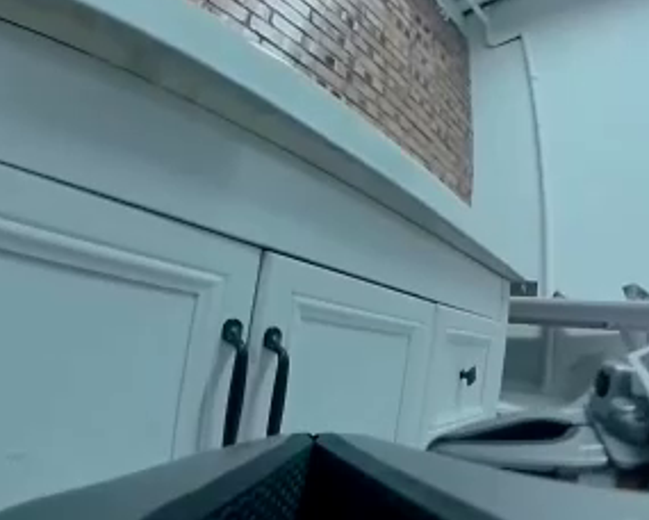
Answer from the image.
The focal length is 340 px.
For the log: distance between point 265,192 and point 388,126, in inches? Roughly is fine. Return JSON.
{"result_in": 41}

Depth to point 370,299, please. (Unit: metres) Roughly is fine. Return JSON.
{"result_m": 0.38}

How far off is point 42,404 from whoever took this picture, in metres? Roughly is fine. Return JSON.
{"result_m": 0.17}

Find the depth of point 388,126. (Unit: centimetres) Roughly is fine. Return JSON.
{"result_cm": 120}

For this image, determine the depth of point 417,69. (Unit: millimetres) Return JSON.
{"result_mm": 1378}

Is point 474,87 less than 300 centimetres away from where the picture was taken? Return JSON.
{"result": true}

